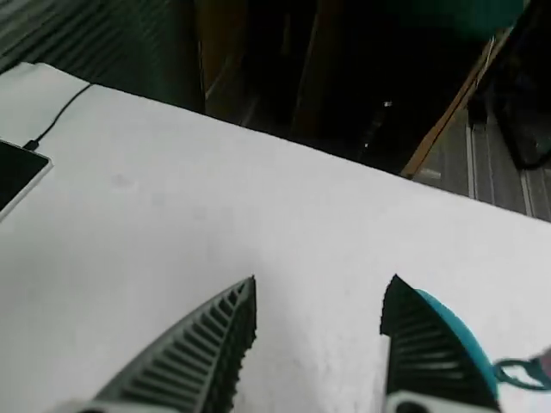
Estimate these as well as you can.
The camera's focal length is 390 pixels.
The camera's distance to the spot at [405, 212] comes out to 50.4cm.
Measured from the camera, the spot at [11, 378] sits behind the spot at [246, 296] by 21.7cm.
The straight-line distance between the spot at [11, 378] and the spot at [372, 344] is 33.6cm.
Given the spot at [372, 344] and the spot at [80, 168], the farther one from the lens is the spot at [80, 168].
